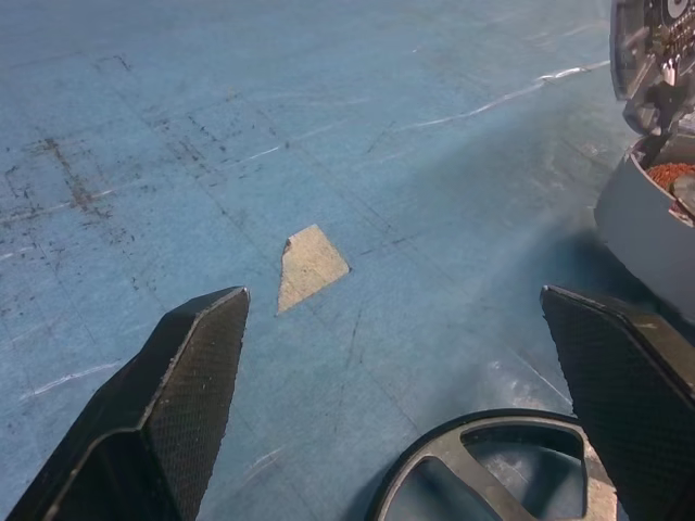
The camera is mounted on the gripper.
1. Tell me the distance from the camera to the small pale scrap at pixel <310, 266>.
~148 mm.
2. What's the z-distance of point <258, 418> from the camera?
~114 mm.
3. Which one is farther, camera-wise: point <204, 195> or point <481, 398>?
Point <204, 195>.
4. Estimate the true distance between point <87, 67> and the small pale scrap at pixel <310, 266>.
~172 mm.
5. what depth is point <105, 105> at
~197 mm.
